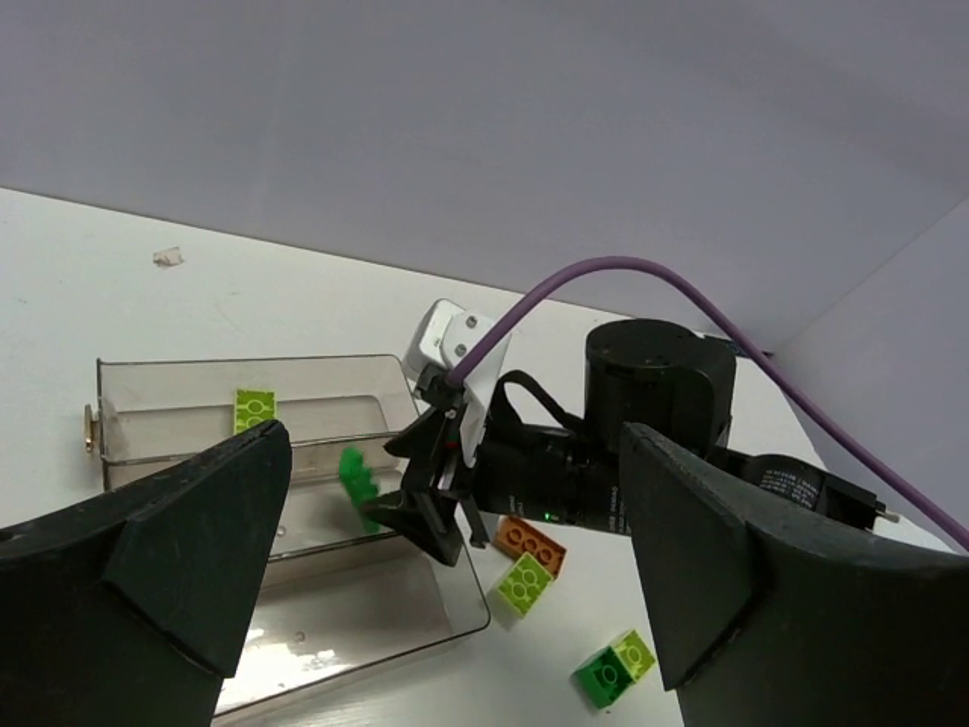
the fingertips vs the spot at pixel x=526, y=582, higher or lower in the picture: higher
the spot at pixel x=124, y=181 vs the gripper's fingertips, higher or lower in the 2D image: higher
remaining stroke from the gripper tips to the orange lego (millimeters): 134
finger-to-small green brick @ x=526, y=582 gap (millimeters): 372
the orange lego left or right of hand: right
